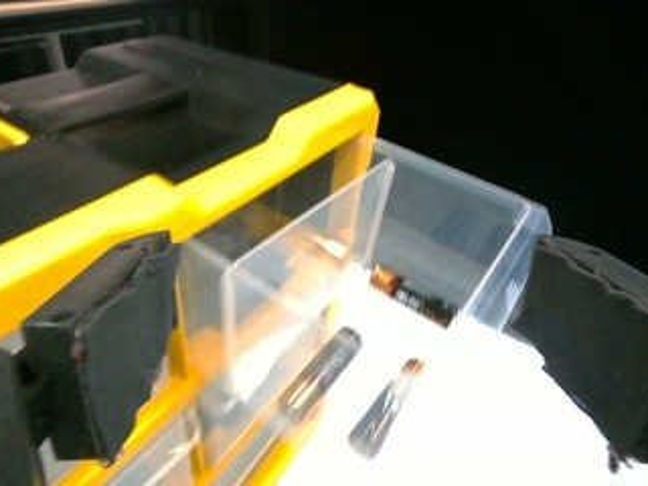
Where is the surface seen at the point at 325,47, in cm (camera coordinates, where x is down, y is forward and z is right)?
(-55.8, 125.6, 0.2)

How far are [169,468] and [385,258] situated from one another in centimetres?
15.4

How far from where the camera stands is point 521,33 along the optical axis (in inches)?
38.28

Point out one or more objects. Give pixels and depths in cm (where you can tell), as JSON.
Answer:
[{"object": "drawer", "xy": [446, 237], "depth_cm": 22.6}, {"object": "orange band", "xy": [385, 278]}]

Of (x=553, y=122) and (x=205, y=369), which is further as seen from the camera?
(x=553, y=122)

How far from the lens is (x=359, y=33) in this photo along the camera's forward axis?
3.853 ft

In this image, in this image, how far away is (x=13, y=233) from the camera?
0.365 ft

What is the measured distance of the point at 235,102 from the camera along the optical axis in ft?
0.638

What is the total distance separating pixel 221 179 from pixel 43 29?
1053mm

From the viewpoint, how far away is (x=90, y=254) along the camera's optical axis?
116 millimetres

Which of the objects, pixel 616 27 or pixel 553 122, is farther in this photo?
pixel 553 122

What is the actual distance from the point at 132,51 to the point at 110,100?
7.4 centimetres

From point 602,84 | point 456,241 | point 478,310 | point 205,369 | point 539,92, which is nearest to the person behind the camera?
point 478,310

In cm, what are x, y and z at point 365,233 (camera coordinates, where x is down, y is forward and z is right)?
(-0.5, 24.1, 2.2)

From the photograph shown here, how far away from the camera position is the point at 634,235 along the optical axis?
1.084 meters

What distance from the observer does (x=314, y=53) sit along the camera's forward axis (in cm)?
128.2

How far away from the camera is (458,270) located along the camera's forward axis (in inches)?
9.07

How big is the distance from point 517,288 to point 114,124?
0.548 ft
